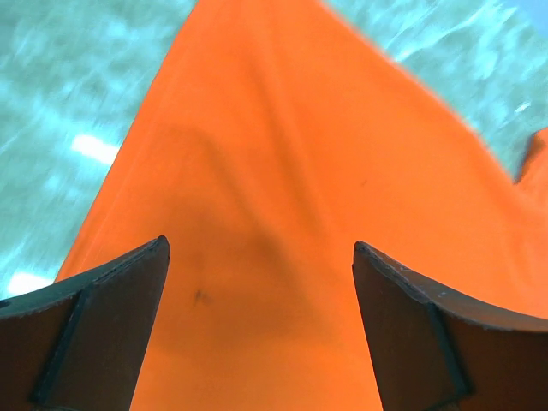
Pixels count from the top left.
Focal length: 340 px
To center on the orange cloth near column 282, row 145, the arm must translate right.
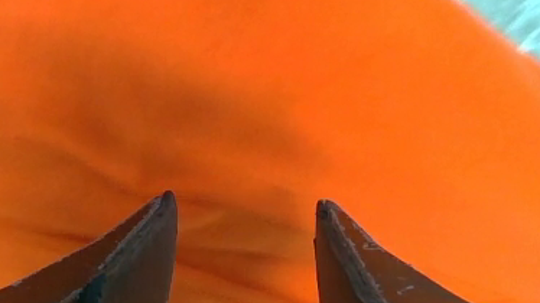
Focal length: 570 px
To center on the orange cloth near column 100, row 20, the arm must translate left.
